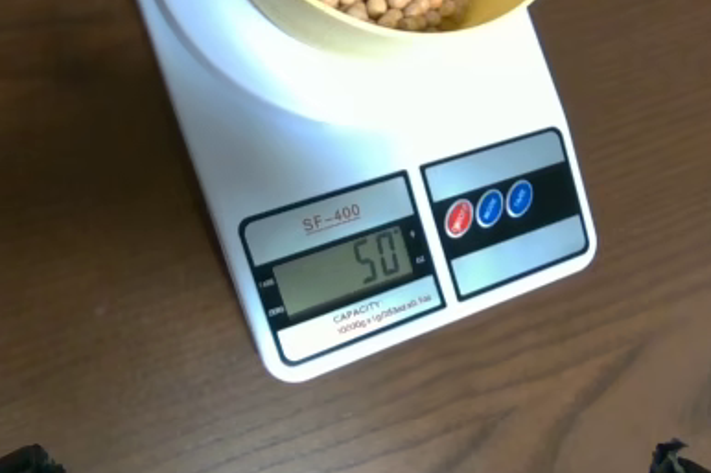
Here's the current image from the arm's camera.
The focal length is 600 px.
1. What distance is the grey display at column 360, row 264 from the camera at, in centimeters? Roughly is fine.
22 centimeters.
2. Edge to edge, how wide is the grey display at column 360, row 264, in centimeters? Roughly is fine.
2 centimeters.
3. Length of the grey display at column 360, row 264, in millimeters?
50 millimeters.
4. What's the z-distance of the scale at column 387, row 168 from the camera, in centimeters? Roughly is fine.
23 centimeters.
